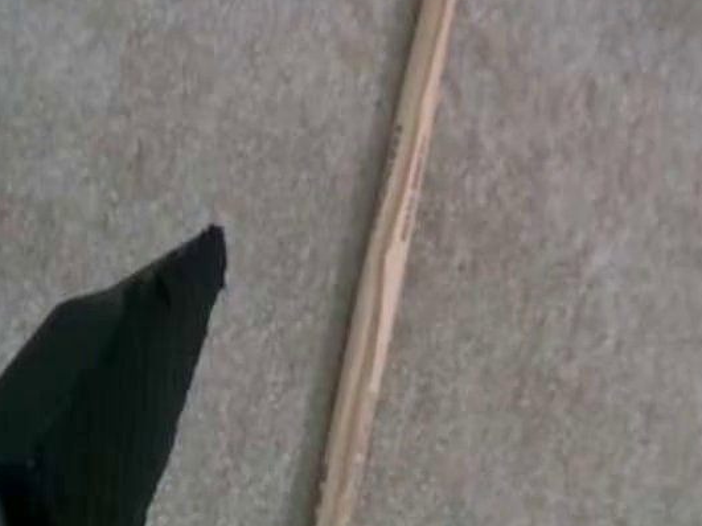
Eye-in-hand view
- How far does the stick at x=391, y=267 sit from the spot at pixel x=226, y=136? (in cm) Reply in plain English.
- Somewhere around 7.5 cm.
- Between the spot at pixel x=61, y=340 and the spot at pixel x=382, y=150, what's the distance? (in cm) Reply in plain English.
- Approximately 19.2 cm.
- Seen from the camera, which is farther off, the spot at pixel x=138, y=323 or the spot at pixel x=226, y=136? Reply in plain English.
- The more distant is the spot at pixel x=226, y=136.
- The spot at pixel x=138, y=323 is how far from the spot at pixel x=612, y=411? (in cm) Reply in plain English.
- My estimate is 23.9 cm.
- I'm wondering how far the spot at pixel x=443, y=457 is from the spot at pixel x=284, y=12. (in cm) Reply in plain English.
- approx 15.2 cm
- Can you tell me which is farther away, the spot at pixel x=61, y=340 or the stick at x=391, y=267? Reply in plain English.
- It's the stick at x=391, y=267.
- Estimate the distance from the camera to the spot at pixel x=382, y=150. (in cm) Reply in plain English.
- Somewhere near 27.2 cm.
